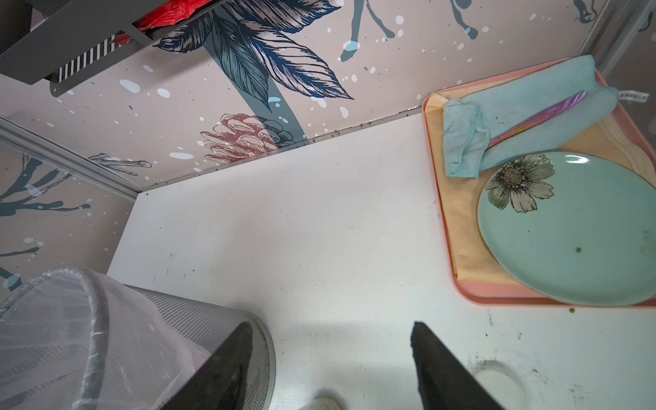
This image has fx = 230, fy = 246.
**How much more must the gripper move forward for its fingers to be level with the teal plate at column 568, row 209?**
Around 0.216m

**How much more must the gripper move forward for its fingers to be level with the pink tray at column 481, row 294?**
Around 0.170m

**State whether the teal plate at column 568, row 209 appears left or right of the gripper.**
Right

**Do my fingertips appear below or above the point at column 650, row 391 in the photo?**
Above

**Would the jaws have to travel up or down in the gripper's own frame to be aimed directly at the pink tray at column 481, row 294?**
Down

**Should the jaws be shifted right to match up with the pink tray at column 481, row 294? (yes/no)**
Yes

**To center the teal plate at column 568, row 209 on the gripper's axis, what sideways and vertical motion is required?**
Right 0.323m / down 0.060m

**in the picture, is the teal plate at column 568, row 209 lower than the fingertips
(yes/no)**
No

